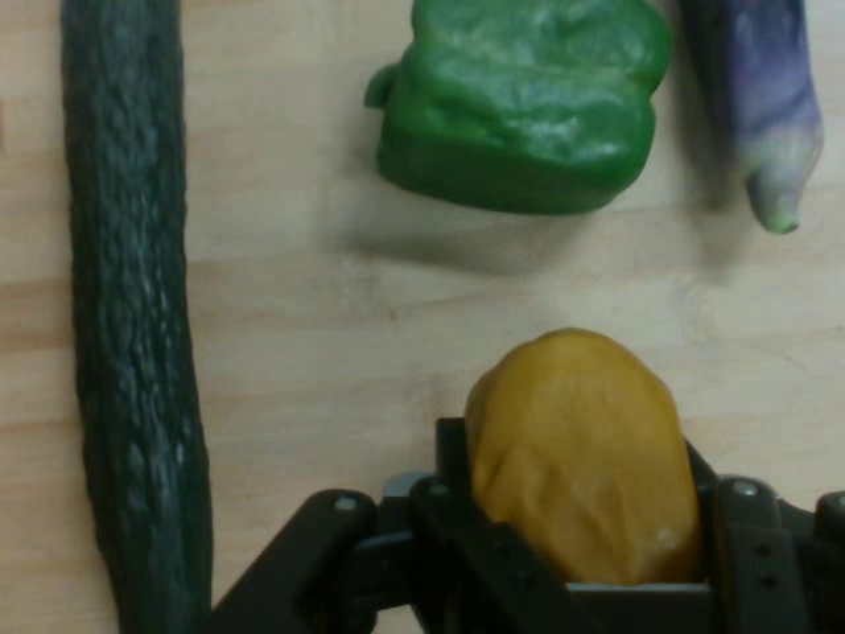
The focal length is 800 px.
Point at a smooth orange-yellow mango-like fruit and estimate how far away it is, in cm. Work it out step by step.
Position in the image: (578, 458)
Endpoints: (472, 471), (686, 449)
Size in the image = √((686 - 472)² + (471 - 449)²) = 215 px
Actual size ≈ 3.9 cm
Distance from the camera = focal length × actual size / size in the image = 800 × 3.9 / 215 = 14.5 cm
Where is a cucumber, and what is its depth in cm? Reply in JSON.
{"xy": [145, 455], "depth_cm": 23.2}
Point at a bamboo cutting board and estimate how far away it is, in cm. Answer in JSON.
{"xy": [353, 300], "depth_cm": 26.7}
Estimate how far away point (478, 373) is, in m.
0.26
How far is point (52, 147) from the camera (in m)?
0.28
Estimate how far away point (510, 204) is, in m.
0.25
